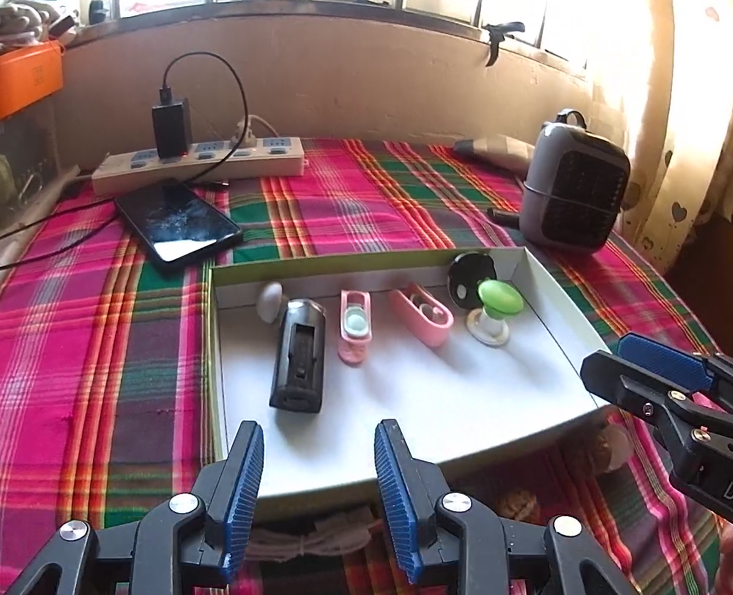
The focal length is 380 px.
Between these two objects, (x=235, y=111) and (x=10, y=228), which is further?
(x=235, y=111)

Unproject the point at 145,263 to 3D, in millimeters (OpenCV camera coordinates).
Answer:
(-175, -31, 265)

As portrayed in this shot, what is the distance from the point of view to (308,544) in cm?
13.4

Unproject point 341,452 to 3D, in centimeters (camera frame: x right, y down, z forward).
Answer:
(-1.1, 7.7, 17.6)

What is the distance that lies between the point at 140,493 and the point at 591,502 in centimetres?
24.7

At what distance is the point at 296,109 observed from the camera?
51.8 centimetres

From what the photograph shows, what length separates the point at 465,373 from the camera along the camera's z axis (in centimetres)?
22.7

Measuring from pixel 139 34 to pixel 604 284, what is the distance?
667 mm

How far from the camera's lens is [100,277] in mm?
246

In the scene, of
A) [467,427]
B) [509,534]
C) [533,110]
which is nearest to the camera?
[509,534]

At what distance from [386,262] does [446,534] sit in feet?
0.66

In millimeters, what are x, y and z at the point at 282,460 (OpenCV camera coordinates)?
(-39, 79, 167)

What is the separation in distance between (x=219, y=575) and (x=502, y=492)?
0.525 feet

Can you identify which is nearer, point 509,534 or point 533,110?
point 509,534

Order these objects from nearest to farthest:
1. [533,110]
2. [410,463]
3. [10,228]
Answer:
[410,463], [10,228], [533,110]

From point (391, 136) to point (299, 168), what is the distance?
0.25 meters

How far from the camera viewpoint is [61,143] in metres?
0.39

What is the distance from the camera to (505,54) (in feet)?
1.73

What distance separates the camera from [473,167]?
21.00 inches

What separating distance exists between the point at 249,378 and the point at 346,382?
0.06m

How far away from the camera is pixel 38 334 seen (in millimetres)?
194

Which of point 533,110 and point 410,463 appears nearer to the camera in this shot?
point 410,463

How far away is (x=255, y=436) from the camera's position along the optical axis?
10.4cm
